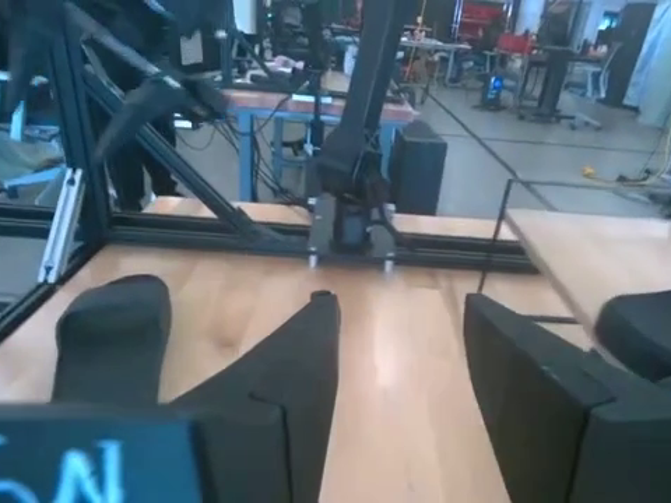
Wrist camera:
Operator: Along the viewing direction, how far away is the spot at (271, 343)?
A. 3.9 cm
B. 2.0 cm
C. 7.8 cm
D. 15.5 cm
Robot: C.
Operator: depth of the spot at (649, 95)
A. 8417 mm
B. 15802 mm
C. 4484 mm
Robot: C.
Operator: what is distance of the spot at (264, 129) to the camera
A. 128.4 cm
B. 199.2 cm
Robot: B.
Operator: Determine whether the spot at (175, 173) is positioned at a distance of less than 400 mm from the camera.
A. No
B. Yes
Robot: A.
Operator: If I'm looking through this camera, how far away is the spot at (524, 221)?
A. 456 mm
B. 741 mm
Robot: A.
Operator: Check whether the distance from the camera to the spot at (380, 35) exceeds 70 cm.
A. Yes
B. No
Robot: B.
